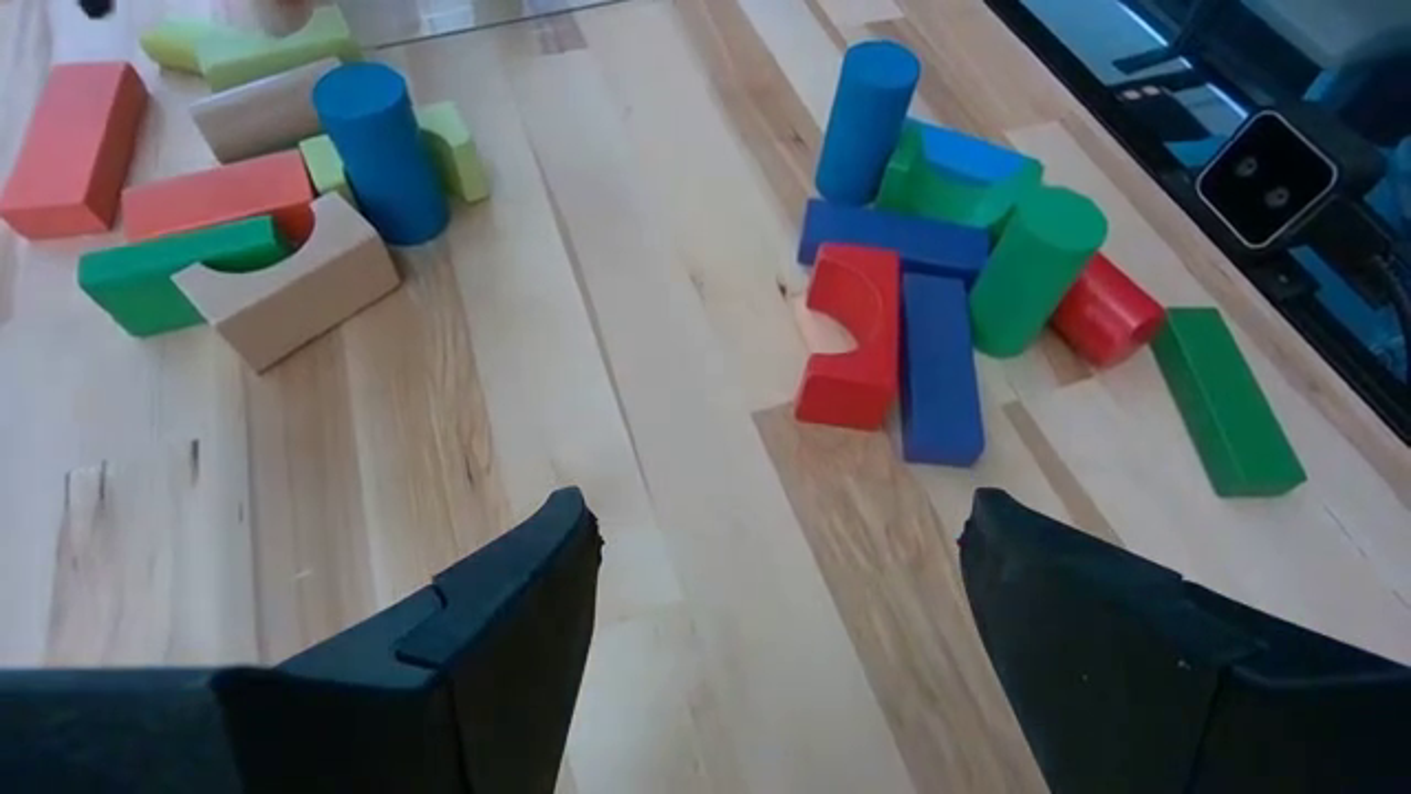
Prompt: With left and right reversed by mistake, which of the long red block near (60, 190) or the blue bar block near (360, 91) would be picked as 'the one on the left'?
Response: The blue bar block.

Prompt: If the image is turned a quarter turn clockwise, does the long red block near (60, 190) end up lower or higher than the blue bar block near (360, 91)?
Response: Higher.

